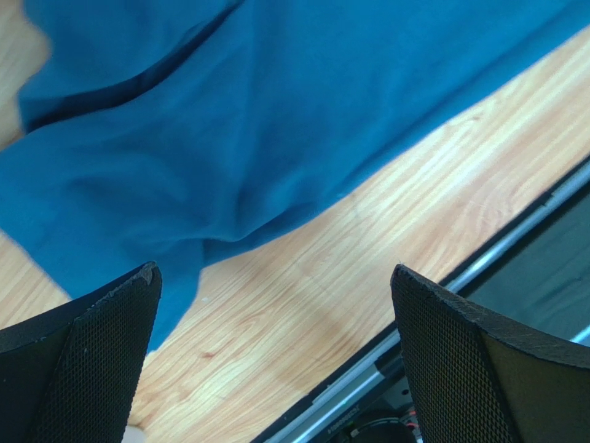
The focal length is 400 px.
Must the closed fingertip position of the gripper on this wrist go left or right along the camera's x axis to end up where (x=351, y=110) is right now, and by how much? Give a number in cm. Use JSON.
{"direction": "right", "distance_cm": 3.7}

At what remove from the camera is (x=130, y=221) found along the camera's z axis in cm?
20.5

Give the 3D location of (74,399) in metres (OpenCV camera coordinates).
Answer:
(-0.048, 0.039, 0.084)

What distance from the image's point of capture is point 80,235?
0.666ft

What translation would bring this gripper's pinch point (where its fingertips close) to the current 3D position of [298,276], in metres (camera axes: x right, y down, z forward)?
(0.010, 0.014, 0.105)

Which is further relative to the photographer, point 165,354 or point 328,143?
point 165,354

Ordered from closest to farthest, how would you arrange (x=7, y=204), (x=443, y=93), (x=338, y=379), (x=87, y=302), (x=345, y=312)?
(x=87, y=302) < (x=7, y=204) < (x=443, y=93) < (x=345, y=312) < (x=338, y=379)

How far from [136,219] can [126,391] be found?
11.0 centimetres

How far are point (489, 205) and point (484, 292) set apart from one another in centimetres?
7.1

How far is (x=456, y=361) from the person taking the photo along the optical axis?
96 mm

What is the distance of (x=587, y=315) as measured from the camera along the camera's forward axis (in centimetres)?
33.3

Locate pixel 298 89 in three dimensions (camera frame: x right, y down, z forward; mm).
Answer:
(2, -67, 202)

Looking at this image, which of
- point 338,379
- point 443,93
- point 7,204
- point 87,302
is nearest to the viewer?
point 87,302

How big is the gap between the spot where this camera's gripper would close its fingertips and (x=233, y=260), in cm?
9.3

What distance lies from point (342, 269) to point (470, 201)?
0.093 m

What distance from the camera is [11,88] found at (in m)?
0.171

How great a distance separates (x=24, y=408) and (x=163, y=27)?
6.33 inches

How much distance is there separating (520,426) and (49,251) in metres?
0.214

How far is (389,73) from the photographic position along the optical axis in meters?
0.210

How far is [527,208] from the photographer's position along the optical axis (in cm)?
27.6

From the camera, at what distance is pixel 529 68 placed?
23.0 cm

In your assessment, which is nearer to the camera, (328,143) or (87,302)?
(87,302)

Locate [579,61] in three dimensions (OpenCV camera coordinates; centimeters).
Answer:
(16.3, -9.2, 23.6)

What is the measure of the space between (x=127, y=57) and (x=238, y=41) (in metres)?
0.051

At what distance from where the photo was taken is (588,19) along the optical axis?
0.724ft

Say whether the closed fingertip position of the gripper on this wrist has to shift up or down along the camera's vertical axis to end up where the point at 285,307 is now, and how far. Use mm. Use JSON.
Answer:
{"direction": "down", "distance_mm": 36}

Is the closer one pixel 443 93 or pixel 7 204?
pixel 7 204
